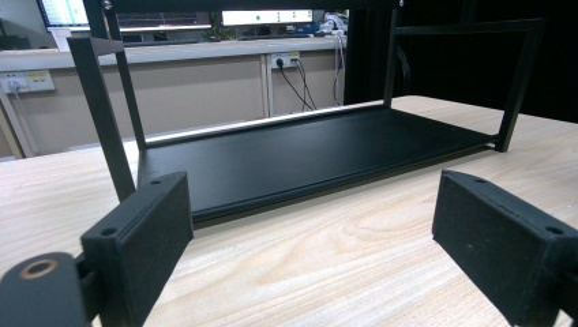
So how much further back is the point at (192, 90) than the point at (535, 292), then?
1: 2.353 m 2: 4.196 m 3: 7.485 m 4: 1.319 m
4

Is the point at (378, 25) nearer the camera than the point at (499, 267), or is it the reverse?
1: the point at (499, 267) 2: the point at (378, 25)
1

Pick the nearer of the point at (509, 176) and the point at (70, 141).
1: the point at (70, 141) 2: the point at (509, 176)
2

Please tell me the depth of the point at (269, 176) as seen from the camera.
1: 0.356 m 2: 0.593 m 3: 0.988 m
1

